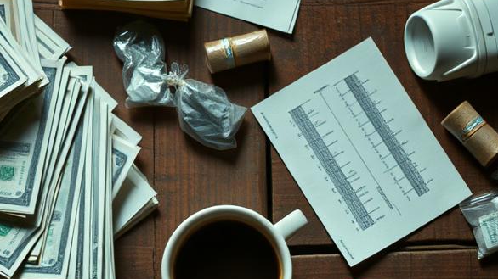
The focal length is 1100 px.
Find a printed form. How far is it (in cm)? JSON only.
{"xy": [361, 153], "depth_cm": 78.5}
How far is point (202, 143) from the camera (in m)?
0.776
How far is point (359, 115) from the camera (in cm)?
78.6
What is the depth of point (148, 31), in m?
0.780
